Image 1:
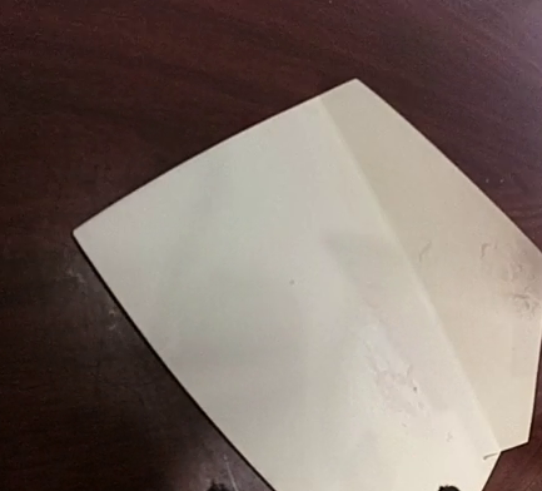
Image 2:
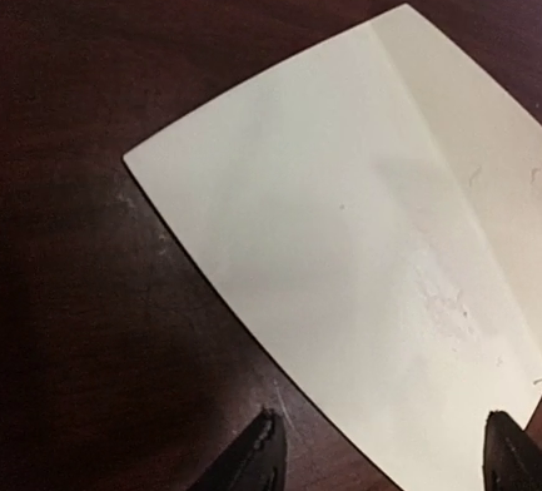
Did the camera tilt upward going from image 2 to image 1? yes
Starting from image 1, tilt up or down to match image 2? down
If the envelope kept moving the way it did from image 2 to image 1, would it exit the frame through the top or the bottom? the bottom
